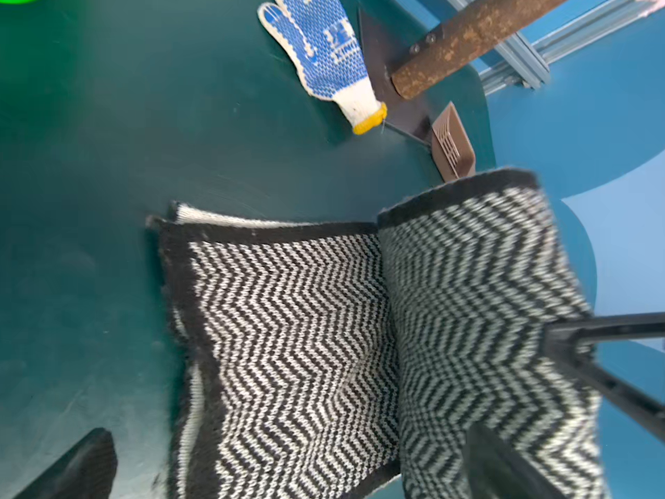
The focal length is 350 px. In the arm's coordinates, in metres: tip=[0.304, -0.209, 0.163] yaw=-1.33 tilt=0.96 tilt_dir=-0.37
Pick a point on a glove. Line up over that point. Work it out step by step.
Glove: at (306, 22)
Where the gripper would land: (130, 374)
Offset right in the image ≈ 0.127 m
Offset up in the image ≈ 0.296 m
Image right, in the arm's axes = (cos(yaw), sin(yaw)) = (cos(-1.33), sin(-1.33)) = (0.238, -0.971)
Image up, in the arm's axes = (-sin(yaw), cos(yaw)) = (0.971, 0.238)
Move = offset right × image right + offset up × image up = 0.127 × (0.238, -0.971) + 0.296 × (0.971, 0.238) = (0.318, -0.053) m
New position = tip + move = (0.304, -0.209) + (0.318, -0.053) = (0.622, -0.262) m
Distance to move = √(0.318² + (-0.053)²) = 0.322 m
Lined up to begin with (within 0.02 m)? 0.322 ≥ 0.02, so no
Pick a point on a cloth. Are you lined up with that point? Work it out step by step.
Cloth: at (362, 335)
Where the gripper would land: (130, 374)
Offset right in the image ≈ 0.185 m
Offset up in the image ≈ 0.017 m
Image right, in the arm's axes = (cos(yaw), sin(yaw)) = (cos(-1.33), sin(-1.33)) = (0.238, -0.971)
Image up, in the arm's axes = (-sin(yaw), cos(yaw)) = (0.971, 0.238)
Move = offset right × image right + offset up × image up = 0.185 × (0.238, -0.971) + 0.017 × (0.971, 0.238) = (0.061, -0.176) m
New position = tip + move = (0.304, -0.209) + (0.061, -0.176) = (0.365, -0.385) m
Distance to move = √(0.061² + (-0.176)²) = 0.186 m
Lined up (within 0.02 m)? 0.186 ≥ 0.02, so no
